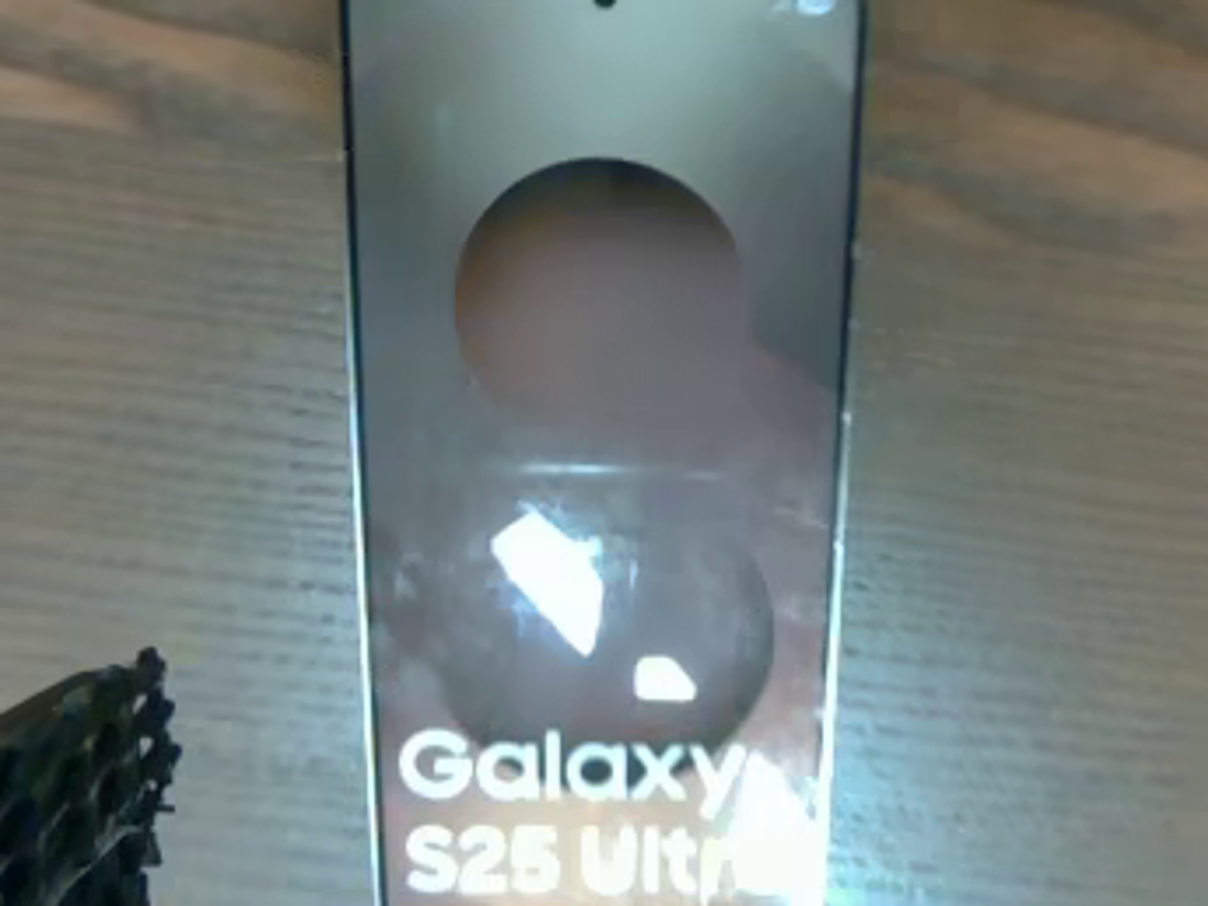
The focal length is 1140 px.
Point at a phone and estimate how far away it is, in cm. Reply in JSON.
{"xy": [600, 99], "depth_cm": 16.5}
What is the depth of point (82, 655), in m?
0.190
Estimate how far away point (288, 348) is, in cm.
18.1
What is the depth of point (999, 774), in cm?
20.8
